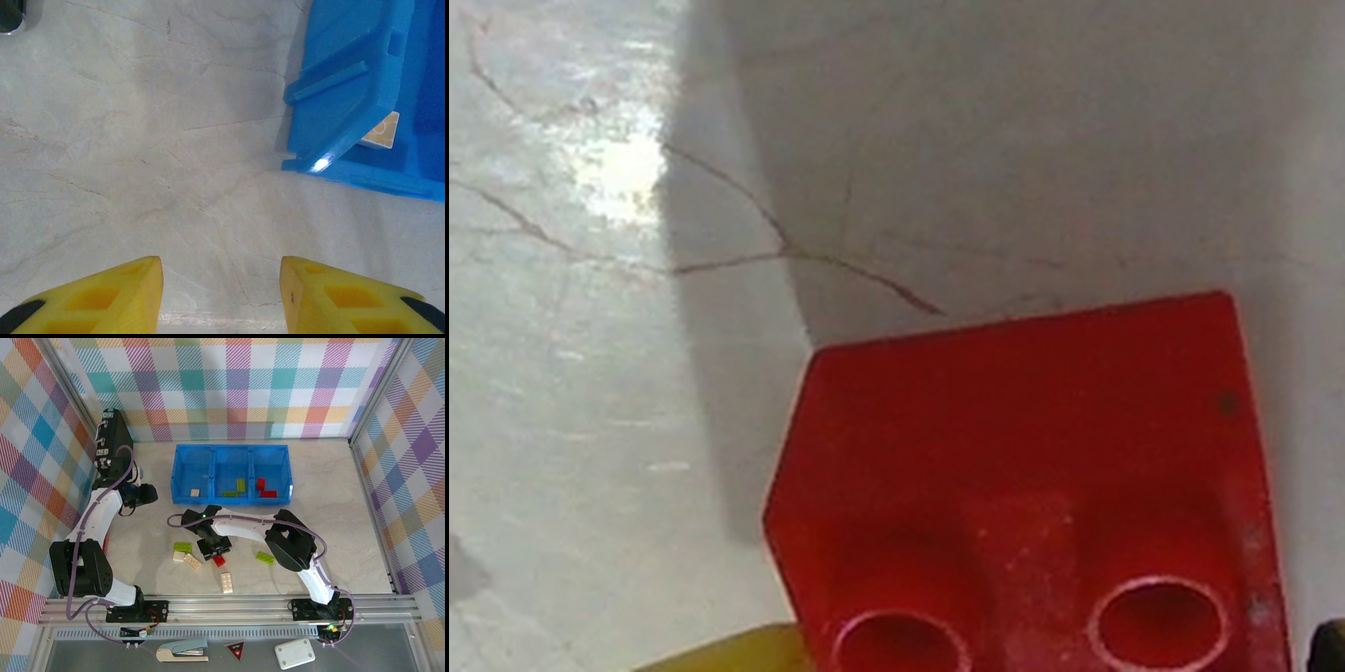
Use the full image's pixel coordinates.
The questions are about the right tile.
In this image, is the red lego near [1023, 530] over 20 centimeters away from the camera? Answer yes or no. No.
Give the depth of point [459, 131] relative to the camera. Roughly is fine. 9 centimeters.
Compute the depth difference, point [466, 635] minus point [1247, 511]. Roughly is fine. 4 centimeters.
